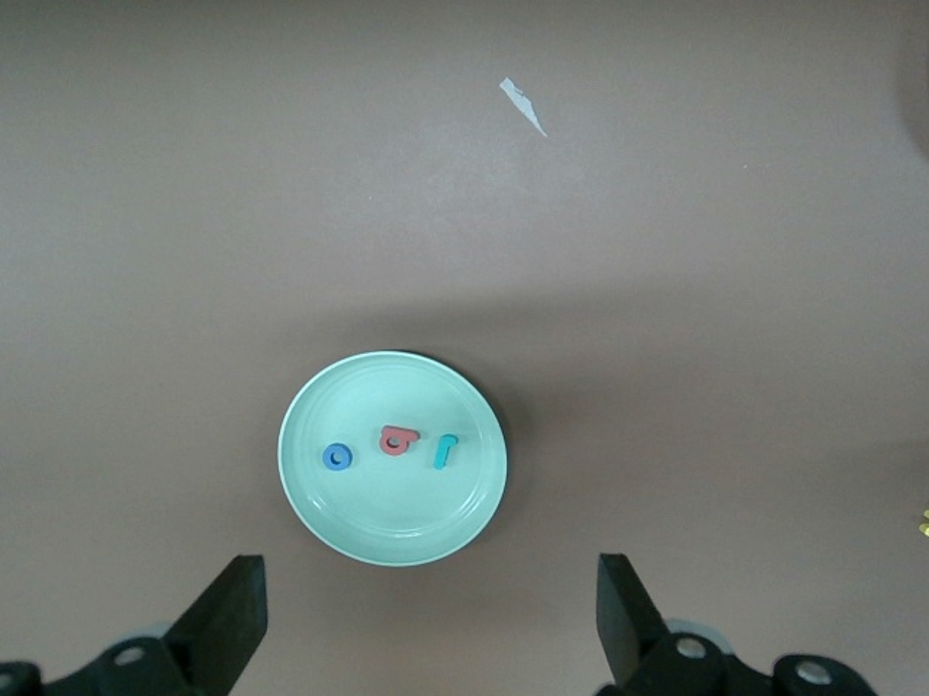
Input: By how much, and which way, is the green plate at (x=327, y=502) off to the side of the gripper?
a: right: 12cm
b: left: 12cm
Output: b
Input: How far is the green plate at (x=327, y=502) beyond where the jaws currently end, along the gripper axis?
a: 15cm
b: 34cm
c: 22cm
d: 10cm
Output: b
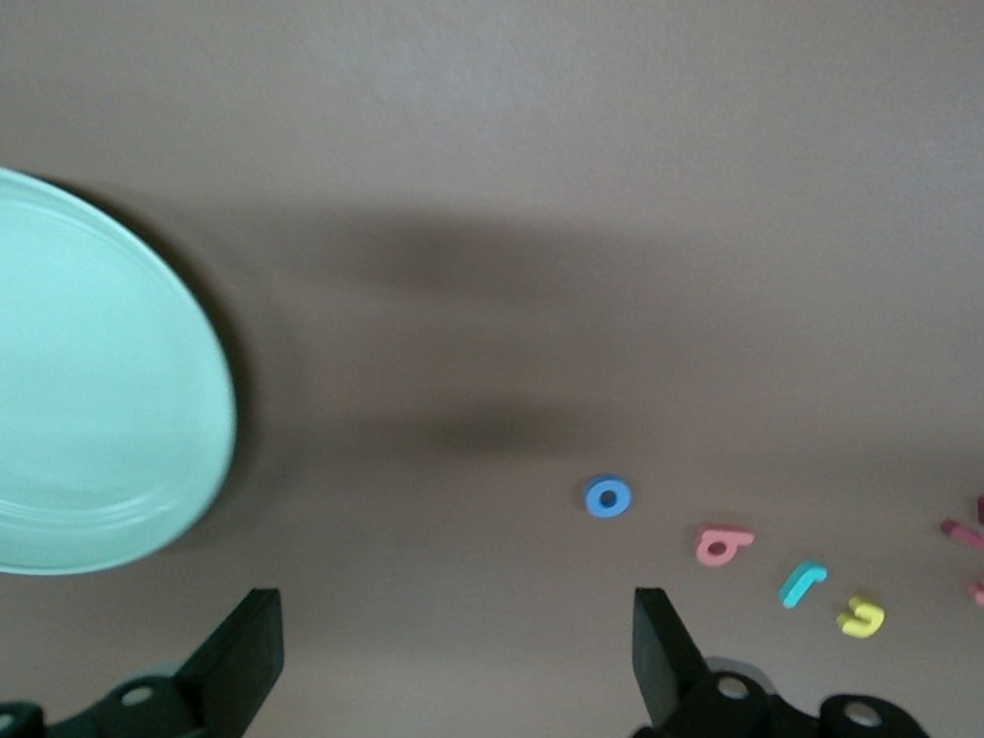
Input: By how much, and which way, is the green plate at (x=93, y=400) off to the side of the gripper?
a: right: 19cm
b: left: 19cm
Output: b
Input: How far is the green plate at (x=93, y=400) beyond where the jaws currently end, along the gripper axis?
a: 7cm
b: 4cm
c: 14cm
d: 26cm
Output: c
